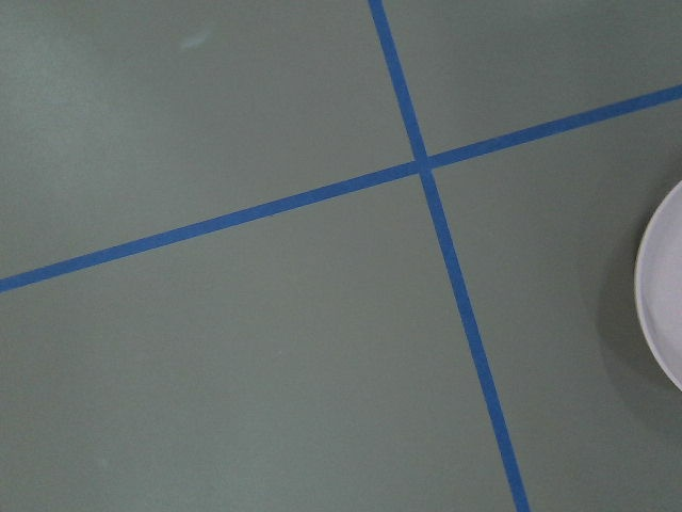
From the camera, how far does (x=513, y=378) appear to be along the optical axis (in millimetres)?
376

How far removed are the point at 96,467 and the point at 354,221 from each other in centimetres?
28.2

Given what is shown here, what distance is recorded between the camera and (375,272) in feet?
1.244

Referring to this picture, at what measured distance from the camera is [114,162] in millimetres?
386

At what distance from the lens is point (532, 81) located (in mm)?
372

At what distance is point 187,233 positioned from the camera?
38.5 cm

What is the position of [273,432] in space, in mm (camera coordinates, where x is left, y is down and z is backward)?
(53, 135, -384)

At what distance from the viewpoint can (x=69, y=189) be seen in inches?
15.28

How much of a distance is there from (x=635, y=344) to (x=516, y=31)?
0.252 metres

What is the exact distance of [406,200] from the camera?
377 millimetres

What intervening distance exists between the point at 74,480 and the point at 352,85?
380 mm

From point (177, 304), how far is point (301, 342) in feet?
0.332

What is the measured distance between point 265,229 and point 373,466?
20.0 cm

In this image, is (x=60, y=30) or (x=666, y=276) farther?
(x=60, y=30)

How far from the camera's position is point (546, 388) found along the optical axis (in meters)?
0.375

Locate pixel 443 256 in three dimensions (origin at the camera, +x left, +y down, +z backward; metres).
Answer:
(-0.078, -0.001, -0.377)

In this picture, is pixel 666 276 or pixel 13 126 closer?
pixel 666 276

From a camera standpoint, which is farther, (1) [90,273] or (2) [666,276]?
(1) [90,273]

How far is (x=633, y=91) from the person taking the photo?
0.369m

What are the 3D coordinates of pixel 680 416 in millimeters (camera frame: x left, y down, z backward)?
(-255, 119, -370)

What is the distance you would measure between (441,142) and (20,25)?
0.344m
